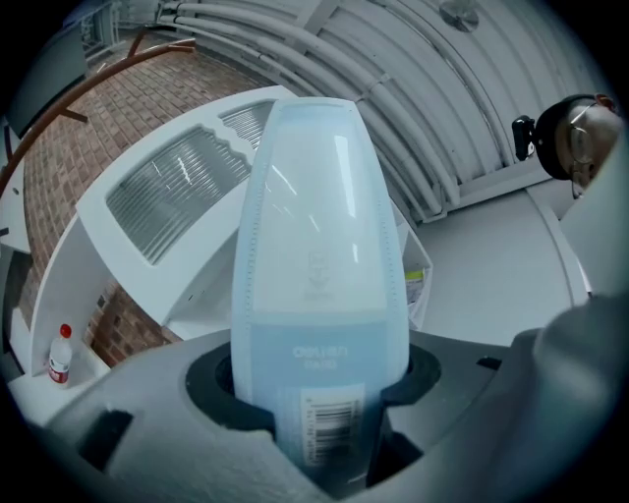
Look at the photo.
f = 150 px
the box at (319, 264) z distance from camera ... 3 in.
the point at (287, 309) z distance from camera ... 3 in.
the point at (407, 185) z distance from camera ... 40 in.
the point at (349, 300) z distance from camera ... 3 in.
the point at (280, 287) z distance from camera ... 3 in.
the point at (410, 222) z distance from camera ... 49 in.
